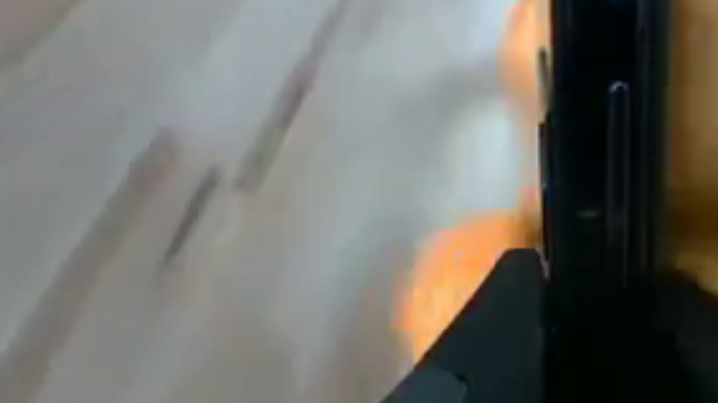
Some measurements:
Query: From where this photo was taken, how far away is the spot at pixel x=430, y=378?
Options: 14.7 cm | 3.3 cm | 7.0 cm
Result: 7.0 cm
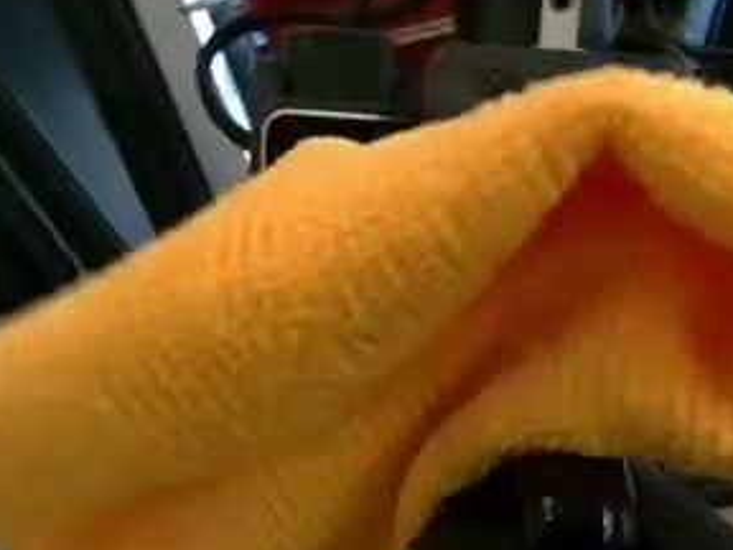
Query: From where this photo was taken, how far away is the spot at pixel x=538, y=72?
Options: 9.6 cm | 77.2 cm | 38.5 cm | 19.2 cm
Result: 19.2 cm
